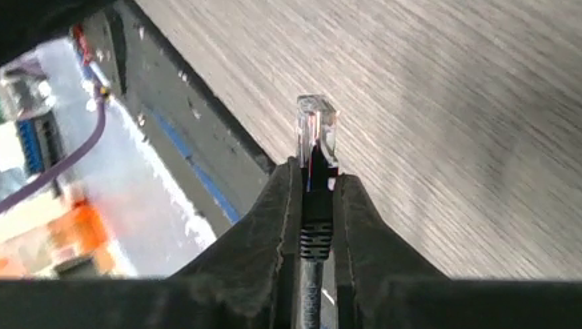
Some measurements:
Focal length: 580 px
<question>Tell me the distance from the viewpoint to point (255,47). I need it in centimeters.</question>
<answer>Close to 22.9 centimeters.</answer>
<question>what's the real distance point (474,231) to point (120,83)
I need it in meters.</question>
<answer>roughly 0.315 meters</answer>
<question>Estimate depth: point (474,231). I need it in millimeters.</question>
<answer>The camera is 157 millimeters from point (474,231).</answer>
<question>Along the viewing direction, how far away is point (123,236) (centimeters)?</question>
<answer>Around 73.5 centimeters.</answer>
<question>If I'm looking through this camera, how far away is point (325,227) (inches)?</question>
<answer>4.4 inches from the camera.</answer>
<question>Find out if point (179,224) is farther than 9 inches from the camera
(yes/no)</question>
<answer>Yes.</answer>
